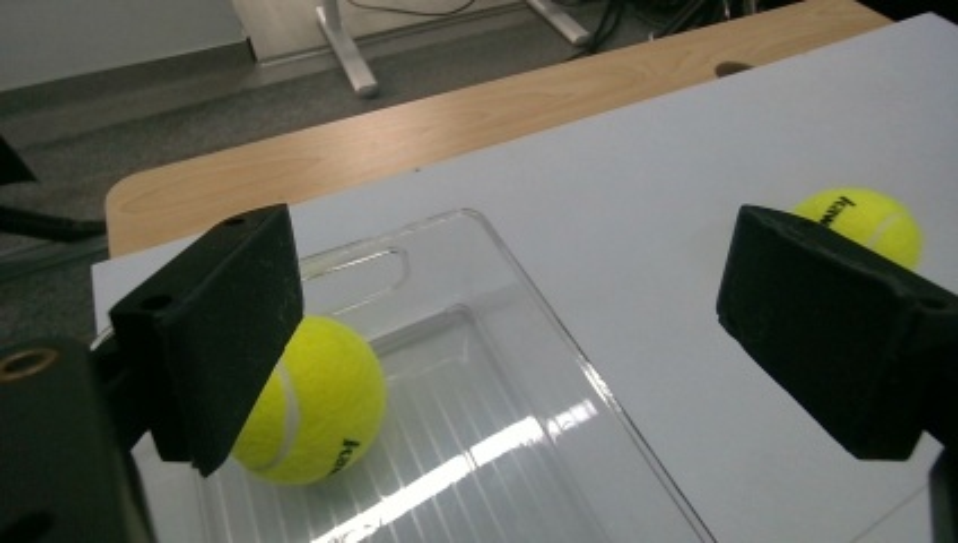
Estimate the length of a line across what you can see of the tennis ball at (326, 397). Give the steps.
Physical size ~ 5.9 cm
Endpoints: (281, 482), (358, 338)
Size in pixels = sqrt((358 - 281)**2 + (482 - 338)**2) = 163 px
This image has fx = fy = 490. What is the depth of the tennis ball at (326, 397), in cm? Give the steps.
Depth = focal length * physical size / size in pixels = 490 * 5.9 / 163 = 17.7 cm
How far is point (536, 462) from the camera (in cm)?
22.2
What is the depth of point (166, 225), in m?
0.328
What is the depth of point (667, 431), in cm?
23.6
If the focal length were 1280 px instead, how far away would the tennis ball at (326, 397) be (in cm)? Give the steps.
Depth = focal length * physical size / size in pixels = 1280 * 5.9 / 163 = 46.3 cm
